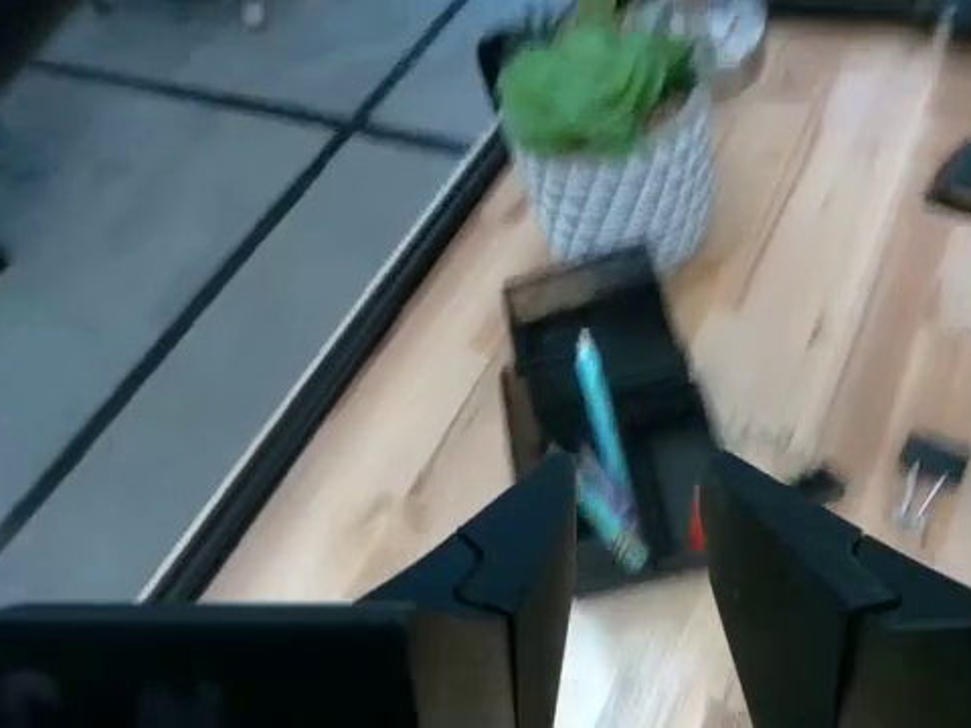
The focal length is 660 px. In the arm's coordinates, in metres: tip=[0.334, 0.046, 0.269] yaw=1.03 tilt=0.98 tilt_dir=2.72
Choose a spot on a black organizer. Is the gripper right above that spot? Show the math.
Black organizer: pixel (599, 294)
Where the gripper would land: (701, 716)
Error right in the picture ≈ -0.041 m
Error up in the picture ≈ 0.254 m
Picture right, in the arm's axes = (cos(yaw), sin(yaw)) = (cos(1.03), sin(1.03)) = (0.515, 0.857)
Picture up, in the arm's axes = (-sin(yaw), cos(yaw)) = (-0.857, 0.515)
Move = error right * picture right + error up * picture up = -0.041 * (0.515, 0.857) + 0.254 * (-0.857, 0.515) = (-0.239, 0.096) m
New position = tip + move = (0.334, 0.046) + (-0.239, 0.096) = (0.095, 0.142) m
Distance to move = sqrt((-0.239)^2 + 0.096^2) = 0.258 m
Lined up (within 0.02 m)? 0.258 >= 0.02, so no
